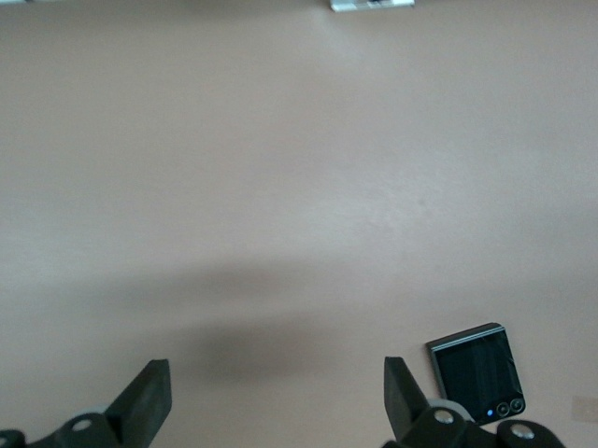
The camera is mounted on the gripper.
Should the jaws be shifted right to match up with the black phone? Yes.
Looking down the gripper's axis, how far ahead of the tips is the black phone? Reply in plain English. Looks like 6.7 inches.
